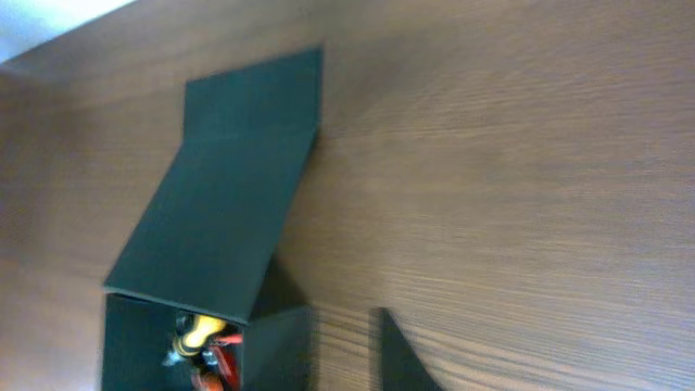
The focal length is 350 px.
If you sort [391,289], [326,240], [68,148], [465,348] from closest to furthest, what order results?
1. [465,348]
2. [391,289]
3. [326,240]
4. [68,148]

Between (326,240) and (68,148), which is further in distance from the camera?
(68,148)

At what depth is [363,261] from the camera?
0.30 metres

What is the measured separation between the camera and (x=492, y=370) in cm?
24.3

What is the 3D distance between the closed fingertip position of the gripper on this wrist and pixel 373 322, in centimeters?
20.9

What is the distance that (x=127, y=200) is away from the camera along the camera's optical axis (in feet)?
1.59

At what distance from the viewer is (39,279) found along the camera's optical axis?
59.7cm

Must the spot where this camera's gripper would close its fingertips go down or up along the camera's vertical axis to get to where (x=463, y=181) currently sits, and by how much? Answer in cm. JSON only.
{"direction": "up", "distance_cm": 4.4}

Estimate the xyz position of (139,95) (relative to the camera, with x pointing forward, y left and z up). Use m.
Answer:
(0.492, 0.288, 0.139)

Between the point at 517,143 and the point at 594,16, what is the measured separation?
0.09 meters

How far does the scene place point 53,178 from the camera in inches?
23.68

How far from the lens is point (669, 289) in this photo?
7.93 inches

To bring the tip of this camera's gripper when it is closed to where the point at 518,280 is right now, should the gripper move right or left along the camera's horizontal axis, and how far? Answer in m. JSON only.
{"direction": "right", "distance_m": 0.120}

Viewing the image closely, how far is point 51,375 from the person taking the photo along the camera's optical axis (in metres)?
0.55

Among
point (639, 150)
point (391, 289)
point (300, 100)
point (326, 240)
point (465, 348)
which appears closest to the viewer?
point (639, 150)

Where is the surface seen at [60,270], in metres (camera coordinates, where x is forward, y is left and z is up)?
(0.563, 0.458, -0.124)

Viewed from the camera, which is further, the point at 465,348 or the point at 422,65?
the point at 422,65

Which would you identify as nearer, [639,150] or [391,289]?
[639,150]

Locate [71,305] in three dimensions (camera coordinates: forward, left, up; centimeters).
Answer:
(53.6, 42.0, -17.1)

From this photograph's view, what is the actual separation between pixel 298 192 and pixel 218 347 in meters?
0.18

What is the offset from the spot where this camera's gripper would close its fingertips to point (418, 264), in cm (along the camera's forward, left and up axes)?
(18.1, -5.8, -2.0)

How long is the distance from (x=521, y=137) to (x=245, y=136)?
26.6 cm

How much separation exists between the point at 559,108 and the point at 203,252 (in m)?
0.30

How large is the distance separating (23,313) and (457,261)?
75.5cm

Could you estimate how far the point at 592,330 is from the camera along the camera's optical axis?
21.8cm

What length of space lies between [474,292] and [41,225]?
2.354 feet

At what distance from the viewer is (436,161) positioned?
0.907 feet
